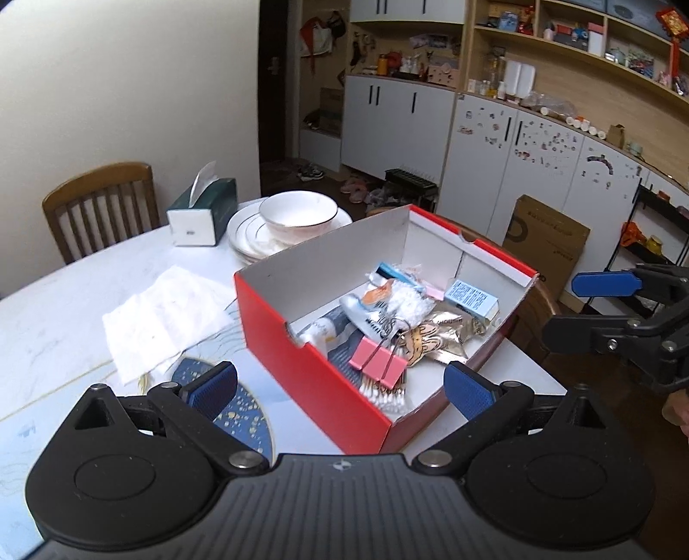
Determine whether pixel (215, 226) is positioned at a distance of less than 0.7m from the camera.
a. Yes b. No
a

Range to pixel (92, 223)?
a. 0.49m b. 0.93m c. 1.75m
b

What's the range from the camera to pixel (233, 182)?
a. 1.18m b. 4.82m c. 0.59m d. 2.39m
c

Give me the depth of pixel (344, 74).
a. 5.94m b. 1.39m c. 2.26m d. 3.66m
c

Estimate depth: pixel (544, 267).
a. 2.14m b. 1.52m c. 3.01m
b

